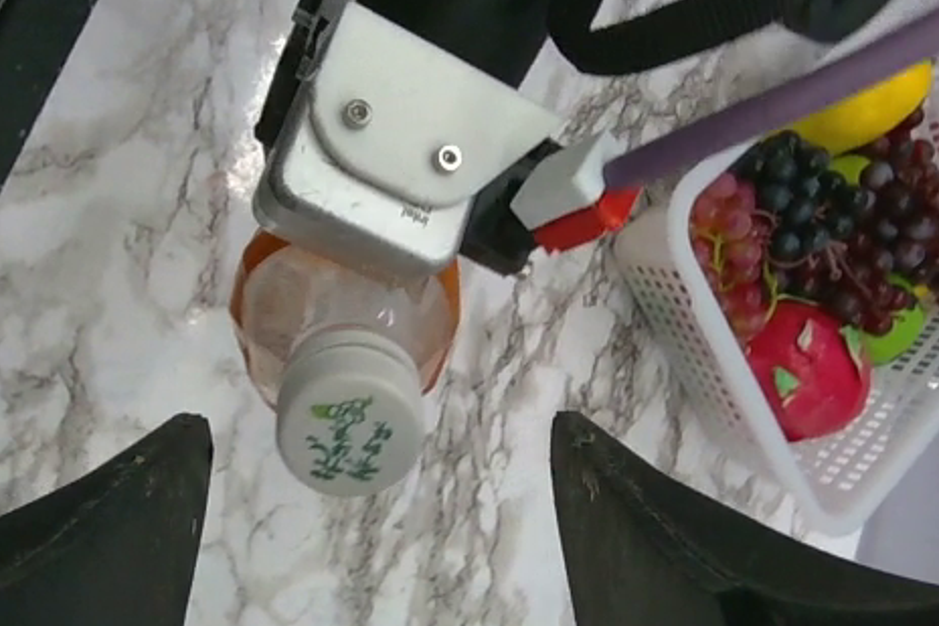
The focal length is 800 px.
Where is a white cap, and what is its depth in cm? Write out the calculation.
Location: (349, 406)
Edges: (278, 412), (421, 412)
Size in the image = 421 - 278 = 143 px
Actual size ~ 2.8 cm
Distance from the camera = focal length * actual size / size in the image = 800 * 2.8 / 143 = 15.7 cm
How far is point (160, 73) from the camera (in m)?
0.423
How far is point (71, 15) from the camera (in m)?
0.406
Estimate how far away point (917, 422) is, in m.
0.551
